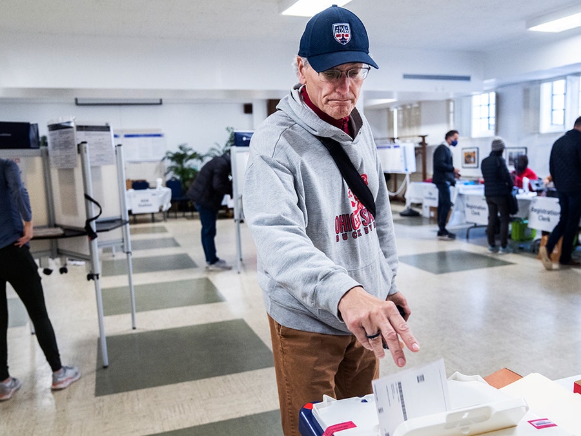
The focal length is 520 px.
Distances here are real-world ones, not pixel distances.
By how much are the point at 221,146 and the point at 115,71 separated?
6644 millimetres

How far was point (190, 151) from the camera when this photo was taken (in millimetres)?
13825

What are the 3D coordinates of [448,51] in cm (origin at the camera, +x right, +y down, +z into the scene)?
(272, -287, 878)

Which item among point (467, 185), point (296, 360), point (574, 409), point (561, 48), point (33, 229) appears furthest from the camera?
point (467, 185)

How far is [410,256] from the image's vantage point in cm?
698

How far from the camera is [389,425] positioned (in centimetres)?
84

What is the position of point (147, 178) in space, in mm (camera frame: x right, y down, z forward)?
(-3592, -994, 13399)

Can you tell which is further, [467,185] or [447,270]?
[467,185]

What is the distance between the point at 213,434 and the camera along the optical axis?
2.74 m

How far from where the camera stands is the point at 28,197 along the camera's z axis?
325cm

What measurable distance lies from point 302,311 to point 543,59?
797 centimetres

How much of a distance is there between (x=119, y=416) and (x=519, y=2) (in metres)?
5.74

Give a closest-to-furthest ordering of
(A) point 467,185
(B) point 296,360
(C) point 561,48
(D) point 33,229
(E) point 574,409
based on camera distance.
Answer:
(E) point 574,409 < (B) point 296,360 < (D) point 33,229 < (C) point 561,48 < (A) point 467,185

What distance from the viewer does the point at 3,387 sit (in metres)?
3.30

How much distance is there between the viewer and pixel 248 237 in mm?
9149

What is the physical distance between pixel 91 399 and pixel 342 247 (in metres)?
2.49

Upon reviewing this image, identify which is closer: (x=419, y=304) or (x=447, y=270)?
(x=419, y=304)

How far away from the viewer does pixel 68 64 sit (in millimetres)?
7250

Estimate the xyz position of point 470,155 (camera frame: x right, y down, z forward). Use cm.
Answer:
(387, -133, 1096)

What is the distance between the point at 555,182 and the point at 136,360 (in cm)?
496

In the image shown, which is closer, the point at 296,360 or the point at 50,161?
the point at 296,360

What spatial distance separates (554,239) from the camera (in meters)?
5.91

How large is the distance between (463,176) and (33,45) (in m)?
8.46
